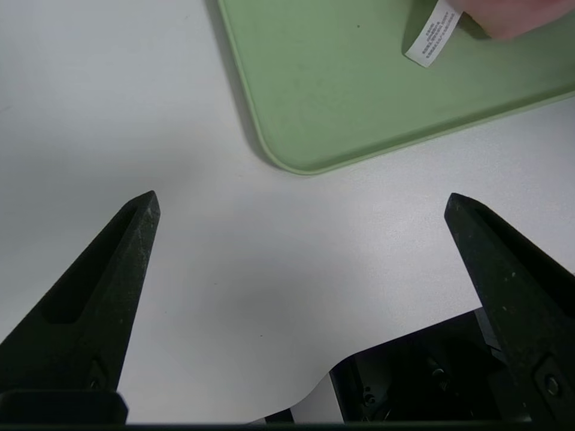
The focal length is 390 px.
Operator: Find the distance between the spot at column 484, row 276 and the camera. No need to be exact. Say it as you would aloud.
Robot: Ten centimetres.
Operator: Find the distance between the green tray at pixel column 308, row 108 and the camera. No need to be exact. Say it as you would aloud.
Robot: Twenty-seven centimetres.
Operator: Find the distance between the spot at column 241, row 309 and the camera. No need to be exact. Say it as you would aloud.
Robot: Twenty-eight centimetres.
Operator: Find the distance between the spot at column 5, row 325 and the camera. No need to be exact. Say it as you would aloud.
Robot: Twenty-five centimetres.
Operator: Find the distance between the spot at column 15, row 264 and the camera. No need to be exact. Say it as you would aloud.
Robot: Twenty-four centimetres.
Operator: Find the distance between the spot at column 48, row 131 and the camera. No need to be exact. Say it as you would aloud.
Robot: Twenty-four centimetres.
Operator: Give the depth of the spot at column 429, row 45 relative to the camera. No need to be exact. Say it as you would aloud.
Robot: Twenty-seven centimetres.
